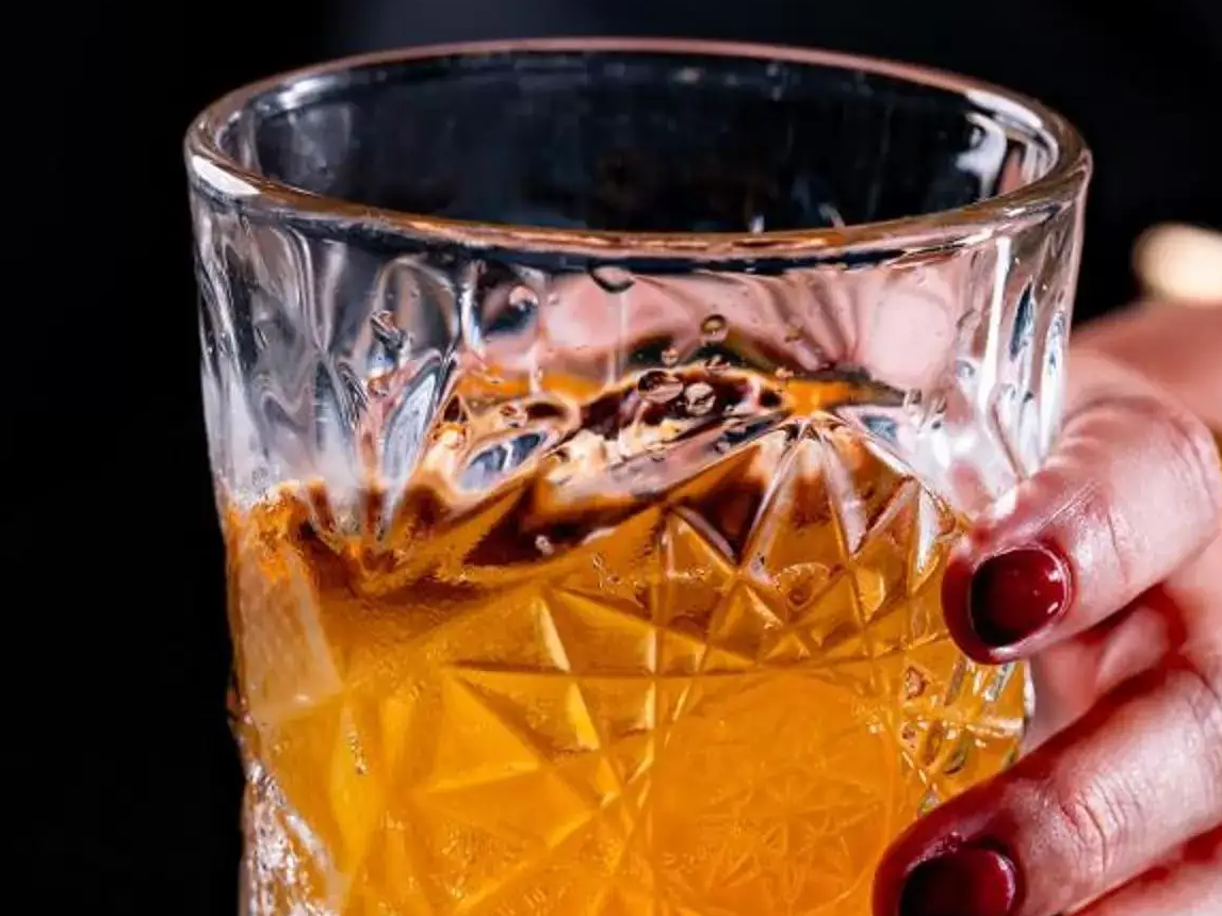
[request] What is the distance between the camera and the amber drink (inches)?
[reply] 19.5 inches, roughly.
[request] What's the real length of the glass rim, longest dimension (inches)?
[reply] I'd say 3.3 inches.
